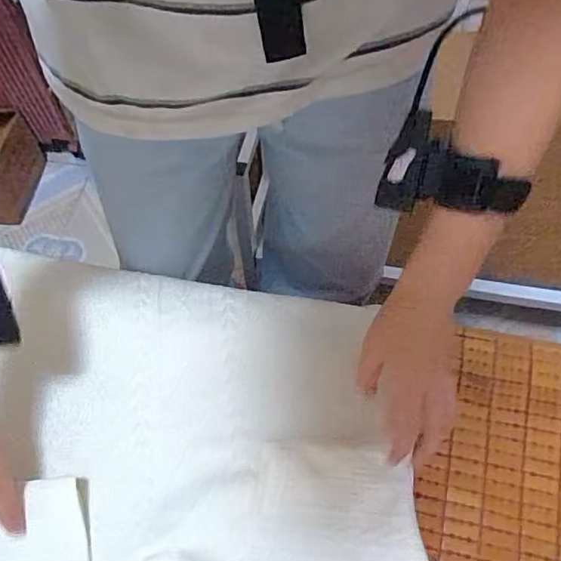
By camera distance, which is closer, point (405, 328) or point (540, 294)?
point (405, 328)

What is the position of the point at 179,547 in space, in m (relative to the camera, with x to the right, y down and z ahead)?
(-0.087, 0.229, 0.404)

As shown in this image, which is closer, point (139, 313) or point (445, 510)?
point (445, 510)

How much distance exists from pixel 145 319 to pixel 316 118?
0.258 metres

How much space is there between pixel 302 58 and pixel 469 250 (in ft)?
0.638

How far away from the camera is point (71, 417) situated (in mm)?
479

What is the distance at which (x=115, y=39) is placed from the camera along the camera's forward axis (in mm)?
428

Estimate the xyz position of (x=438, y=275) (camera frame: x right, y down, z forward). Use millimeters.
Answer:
(117, 1, 399)

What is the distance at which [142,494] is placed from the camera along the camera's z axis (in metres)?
0.436

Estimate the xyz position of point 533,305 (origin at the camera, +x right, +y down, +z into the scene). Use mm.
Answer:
(565, 70, 1199)

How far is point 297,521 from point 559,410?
266mm

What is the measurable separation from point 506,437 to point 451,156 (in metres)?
0.257

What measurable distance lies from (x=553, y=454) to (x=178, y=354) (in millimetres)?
366

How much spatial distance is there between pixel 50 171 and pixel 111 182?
3.075 feet

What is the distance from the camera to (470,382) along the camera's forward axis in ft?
1.619

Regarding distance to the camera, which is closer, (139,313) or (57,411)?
(57,411)

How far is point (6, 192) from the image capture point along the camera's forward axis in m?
1.261

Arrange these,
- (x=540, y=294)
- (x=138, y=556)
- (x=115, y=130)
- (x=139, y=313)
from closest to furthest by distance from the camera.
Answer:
(x=138, y=556)
(x=115, y=130)
(x=139, y=313)
(x=540, y=294)

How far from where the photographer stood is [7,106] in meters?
1.218

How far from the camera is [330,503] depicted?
42.3 centimetres

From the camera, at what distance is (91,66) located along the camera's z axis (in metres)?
0.443

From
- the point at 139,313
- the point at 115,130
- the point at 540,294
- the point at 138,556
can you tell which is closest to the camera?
the point at 138,556

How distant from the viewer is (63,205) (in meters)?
1.309
